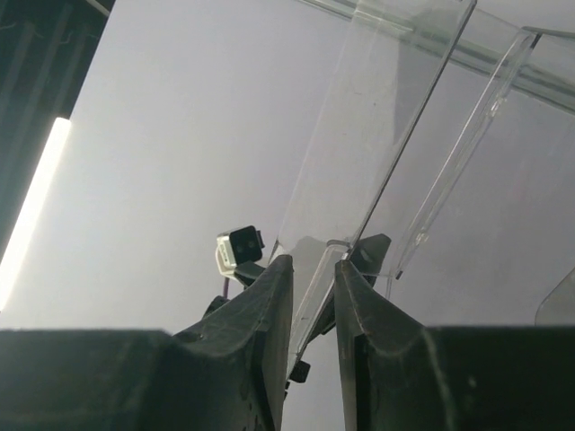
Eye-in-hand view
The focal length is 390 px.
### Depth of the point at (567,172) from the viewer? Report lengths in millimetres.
~586 mm.

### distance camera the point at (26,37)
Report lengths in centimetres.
~183.6 cm.

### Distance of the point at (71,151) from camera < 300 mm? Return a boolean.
False

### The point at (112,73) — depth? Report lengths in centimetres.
~71.3 cm.

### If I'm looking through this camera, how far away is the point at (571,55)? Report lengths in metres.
~0.500 m.

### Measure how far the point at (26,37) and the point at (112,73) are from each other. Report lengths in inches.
~59.6 in.

